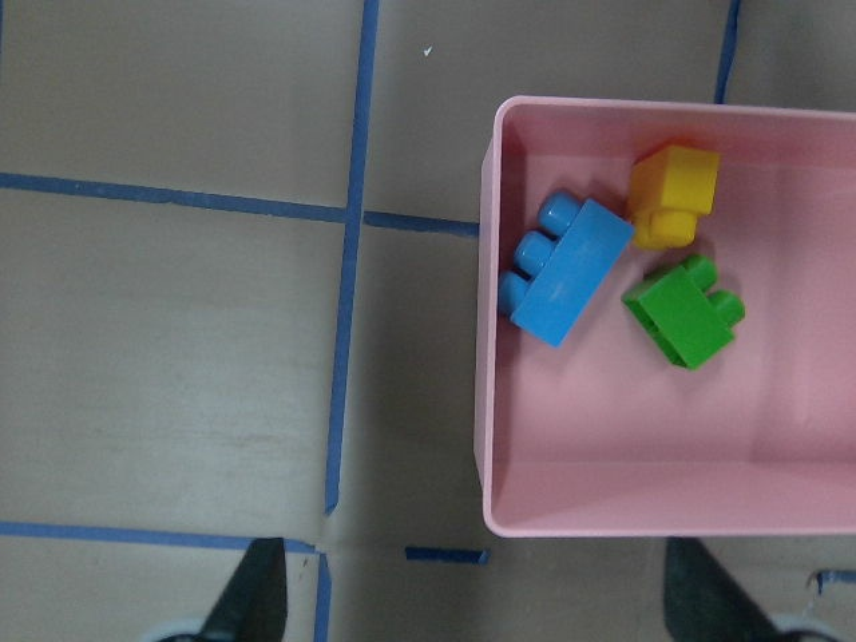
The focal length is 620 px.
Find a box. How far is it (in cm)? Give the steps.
Location: (490, 333)
Endpoints: (664, 104), (664, 537)
Size in pixels = 537 - 104 = 433 px
Actual size: about 23.7 cm
Distance = focal length * actual size / size in pixels = 620 * 23.7 / 433 = 33.9 cm
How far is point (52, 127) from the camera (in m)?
0.403
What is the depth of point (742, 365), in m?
0.448
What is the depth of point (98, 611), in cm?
43.8
